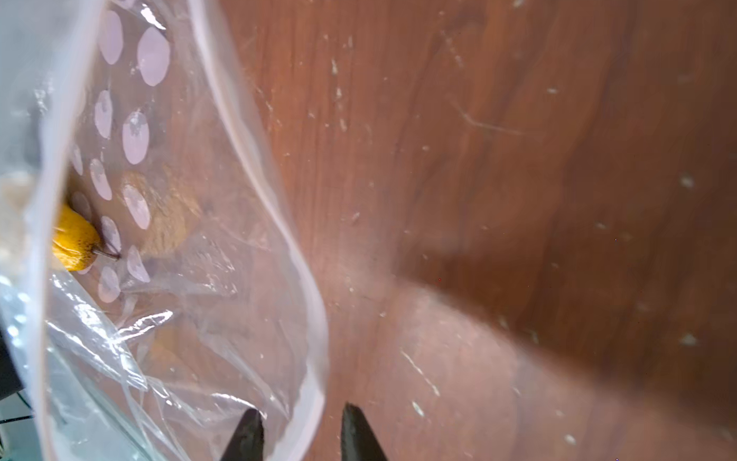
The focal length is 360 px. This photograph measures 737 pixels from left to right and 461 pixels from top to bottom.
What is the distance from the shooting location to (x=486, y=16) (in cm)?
10.0

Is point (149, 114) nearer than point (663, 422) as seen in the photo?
No

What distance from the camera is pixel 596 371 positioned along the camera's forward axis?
0.364 ft

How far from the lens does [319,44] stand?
121 mm

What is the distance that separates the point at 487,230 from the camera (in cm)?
11.3

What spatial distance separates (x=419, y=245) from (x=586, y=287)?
0.045 meters

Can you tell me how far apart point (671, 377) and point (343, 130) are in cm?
10.9

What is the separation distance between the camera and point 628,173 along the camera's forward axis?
0.097 meters

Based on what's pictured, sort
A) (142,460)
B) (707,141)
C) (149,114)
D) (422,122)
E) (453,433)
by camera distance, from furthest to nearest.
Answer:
(142,460)
(149,114)
(453,433)
(422,122)
(707,141)

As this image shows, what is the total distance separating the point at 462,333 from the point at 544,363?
0.023m

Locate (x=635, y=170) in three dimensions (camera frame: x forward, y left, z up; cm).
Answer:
(9.7, -6.1, 1.3)

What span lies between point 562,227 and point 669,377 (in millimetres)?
42

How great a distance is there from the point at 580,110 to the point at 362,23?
0.213 feet

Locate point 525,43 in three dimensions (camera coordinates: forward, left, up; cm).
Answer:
(9.9, -3.9, 4.4)

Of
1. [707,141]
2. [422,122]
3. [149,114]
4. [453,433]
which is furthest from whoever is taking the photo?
[149,114]

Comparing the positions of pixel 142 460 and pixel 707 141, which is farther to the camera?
pixel 142 460

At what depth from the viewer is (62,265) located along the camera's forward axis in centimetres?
22.6

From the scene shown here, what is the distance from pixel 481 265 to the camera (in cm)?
11.7

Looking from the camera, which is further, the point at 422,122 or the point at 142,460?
the point at 142,460

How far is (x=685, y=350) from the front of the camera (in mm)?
102

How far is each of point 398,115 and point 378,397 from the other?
0.331 ft

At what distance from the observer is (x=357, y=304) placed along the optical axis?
139mm

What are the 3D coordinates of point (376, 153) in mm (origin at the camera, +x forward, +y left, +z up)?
(122, -1, 24)
